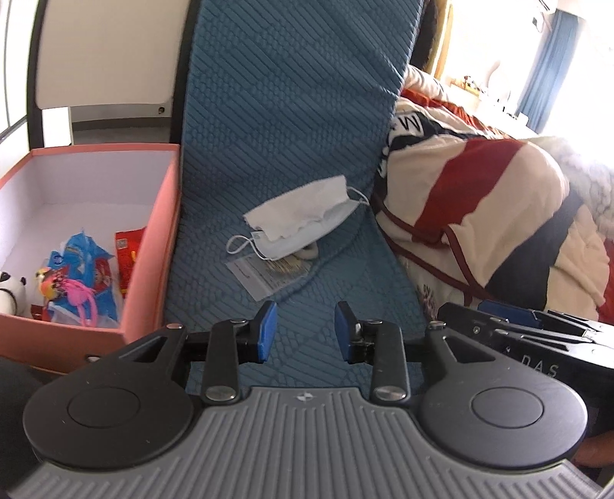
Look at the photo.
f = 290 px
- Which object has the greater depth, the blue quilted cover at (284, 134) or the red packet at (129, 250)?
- The blue quilted cover.
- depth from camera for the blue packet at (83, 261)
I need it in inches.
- Around 10.5 inches.
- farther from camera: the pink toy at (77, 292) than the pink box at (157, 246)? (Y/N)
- N.
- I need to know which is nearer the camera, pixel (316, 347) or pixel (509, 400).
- Pixel (509, 400).
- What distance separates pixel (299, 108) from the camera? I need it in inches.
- Around 16.7 inches.
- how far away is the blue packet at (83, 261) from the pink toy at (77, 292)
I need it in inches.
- Around 2.6 inches.
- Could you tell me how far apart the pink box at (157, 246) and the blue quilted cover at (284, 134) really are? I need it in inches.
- Around 10.5 inches.
